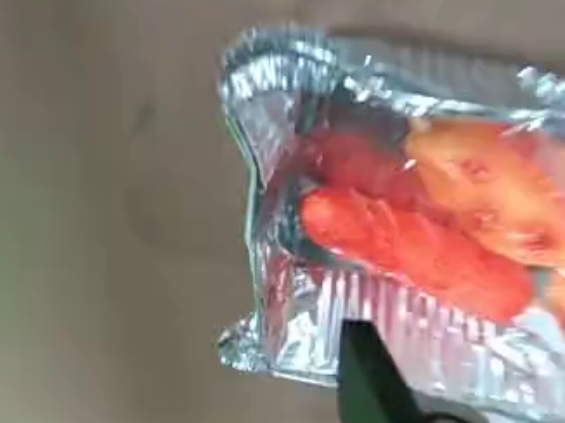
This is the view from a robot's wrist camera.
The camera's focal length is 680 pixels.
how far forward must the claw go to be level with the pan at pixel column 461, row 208 0.092 m more.
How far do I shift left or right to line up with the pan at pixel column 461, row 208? From here, 0.107 m to the right.
